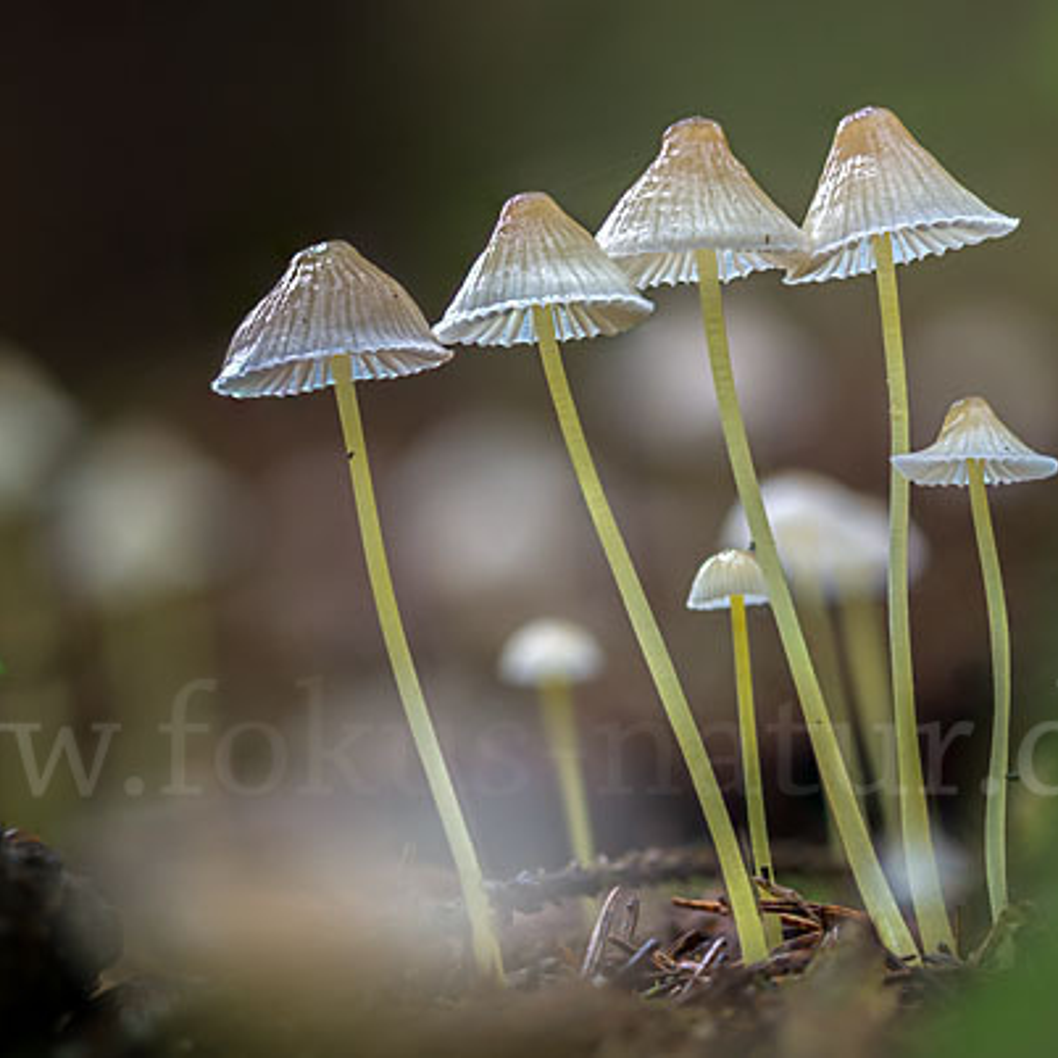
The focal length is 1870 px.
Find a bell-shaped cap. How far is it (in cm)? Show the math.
Pixel: (327, 327)
Endpoints: (225, 359), (419, 309)
Span in pixels = sqrt((419 - 225)^2 + (359 - 309)^2) = 200 px
True span ≈ 1.3 cm
Depth = focal length * true span / span in pixels = 1870 * 1.3 / 200 = 12.2 cm
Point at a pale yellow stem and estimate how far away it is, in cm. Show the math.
Pixel: (904, 625)
Endpoints: (882, 235), (925, 946)
Span in pixels = sqrt((925 - 882)^2 + (946 - 235)^2) = 712 px
True span ≈ 4.7 cm
Depth = focal length * true span / span in pixels = 1870 * 4.7 / 712 = 12.3 cm
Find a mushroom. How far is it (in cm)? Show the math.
Pixel: (848, 243)
Endpoints: (880, 109), (927, 946)
Span in pixels = sqrt((927 - 880)^2 + (946 - 109)^2) = 838 px
True span ≈ 5.5 cm
Depth = focal length * true span / span in pixels = 1870 * 5.5 / 838 = 12.3 cm
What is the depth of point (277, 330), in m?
0.124
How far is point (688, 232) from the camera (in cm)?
11.9
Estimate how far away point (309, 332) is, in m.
0.123
